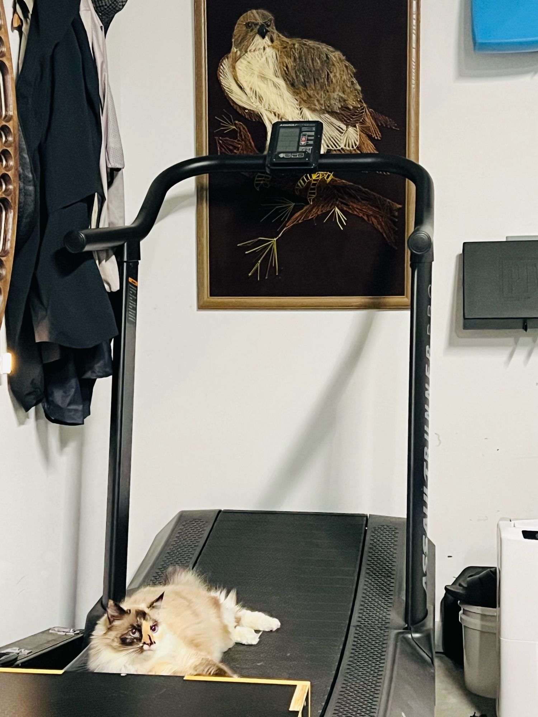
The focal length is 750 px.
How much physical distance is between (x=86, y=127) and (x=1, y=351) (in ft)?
2.09

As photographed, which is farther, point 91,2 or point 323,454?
point 323,454

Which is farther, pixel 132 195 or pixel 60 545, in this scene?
pixel 132 195

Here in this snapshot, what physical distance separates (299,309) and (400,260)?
0.39 m

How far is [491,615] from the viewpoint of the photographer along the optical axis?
2.30 m

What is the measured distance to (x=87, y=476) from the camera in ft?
8.16

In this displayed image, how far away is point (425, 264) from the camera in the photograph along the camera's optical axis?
6.20ft

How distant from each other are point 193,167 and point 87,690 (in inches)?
60.1

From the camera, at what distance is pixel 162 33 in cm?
267

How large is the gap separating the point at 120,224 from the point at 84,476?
83 centimetres

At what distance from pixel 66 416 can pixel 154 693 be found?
36.1 inches

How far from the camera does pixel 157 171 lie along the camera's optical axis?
270 cm

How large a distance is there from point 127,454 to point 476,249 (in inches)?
51.5

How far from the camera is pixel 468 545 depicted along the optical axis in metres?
2.58

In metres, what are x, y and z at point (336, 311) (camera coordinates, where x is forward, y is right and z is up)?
(2.63, 0.24, 0.16)

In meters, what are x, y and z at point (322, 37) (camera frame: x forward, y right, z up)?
(2.57, 0.18, 1.09)

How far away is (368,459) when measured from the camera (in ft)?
8.61

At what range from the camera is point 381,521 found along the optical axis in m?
2.44

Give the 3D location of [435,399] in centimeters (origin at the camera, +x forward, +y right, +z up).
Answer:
(258, 57, -14)

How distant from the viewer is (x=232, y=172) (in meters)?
2.56

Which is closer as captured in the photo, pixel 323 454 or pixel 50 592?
pixel 50 592
